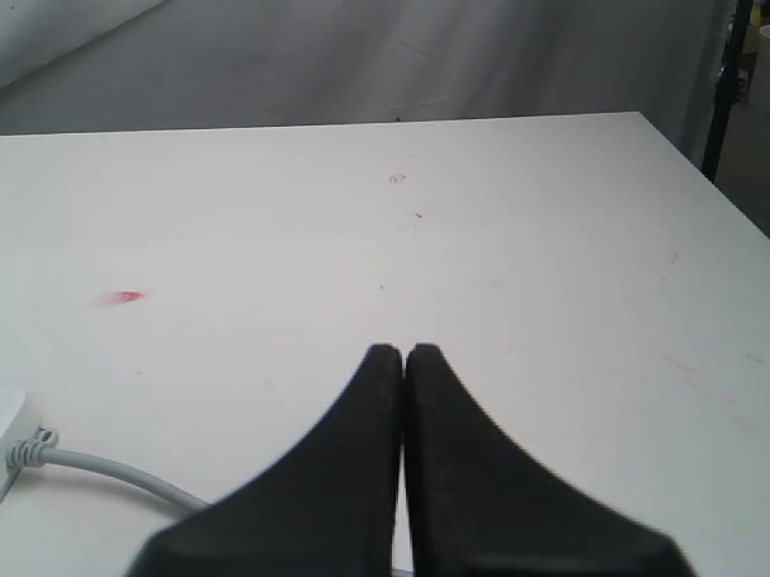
The power strip: how far in front of the fingers, along the direction the hand points?
=> 15.5 centimeters.
what sideways move puts the gripper in line with the power strip?
=> 18.2 centimeters to the left.
